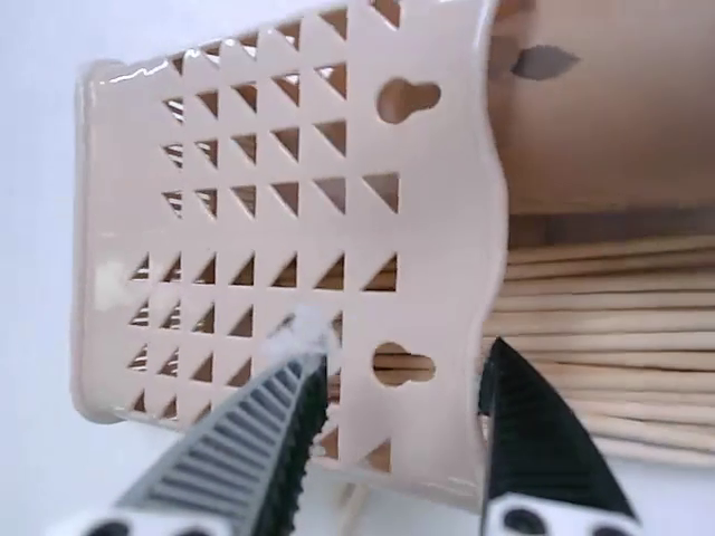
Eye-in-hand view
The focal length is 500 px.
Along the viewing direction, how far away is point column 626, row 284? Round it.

19 cm

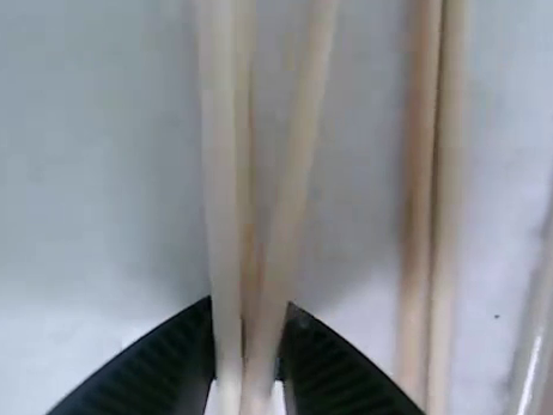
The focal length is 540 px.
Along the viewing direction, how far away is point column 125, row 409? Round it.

9 cm

